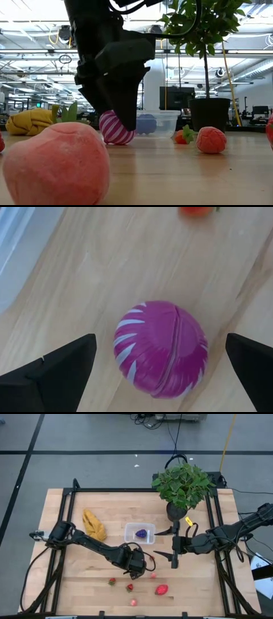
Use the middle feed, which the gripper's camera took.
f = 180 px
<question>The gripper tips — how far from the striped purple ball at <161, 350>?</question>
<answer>1.7 cm</answer>
